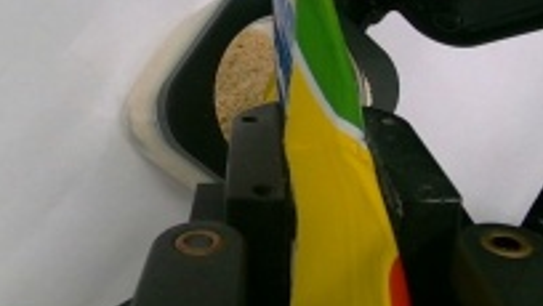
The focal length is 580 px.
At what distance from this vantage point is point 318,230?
0.266ft

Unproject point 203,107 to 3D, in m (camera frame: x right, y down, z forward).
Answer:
(-0.022, -0.015, 0.186)

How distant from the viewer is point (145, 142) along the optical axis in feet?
0.79

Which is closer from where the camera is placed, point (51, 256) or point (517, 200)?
point (51, 256)

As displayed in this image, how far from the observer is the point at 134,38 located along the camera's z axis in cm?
25.4

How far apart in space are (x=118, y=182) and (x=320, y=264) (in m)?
0.19

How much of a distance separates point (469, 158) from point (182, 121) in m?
0.21

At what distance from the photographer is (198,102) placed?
18.5cm

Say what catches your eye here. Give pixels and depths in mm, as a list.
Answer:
- bag [334, 267]: 77 mm

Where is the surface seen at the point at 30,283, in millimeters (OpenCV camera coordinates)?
(-101, 55, 239)

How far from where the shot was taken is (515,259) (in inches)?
2.86

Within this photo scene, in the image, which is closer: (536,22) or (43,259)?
(536,22)

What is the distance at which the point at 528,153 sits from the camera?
35.4cm

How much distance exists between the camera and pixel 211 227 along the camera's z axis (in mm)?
79

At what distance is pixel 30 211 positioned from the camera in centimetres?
23.8

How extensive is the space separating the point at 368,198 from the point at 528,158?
1.005 ft

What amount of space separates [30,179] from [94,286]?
54mm

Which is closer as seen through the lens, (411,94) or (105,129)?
(105,129)
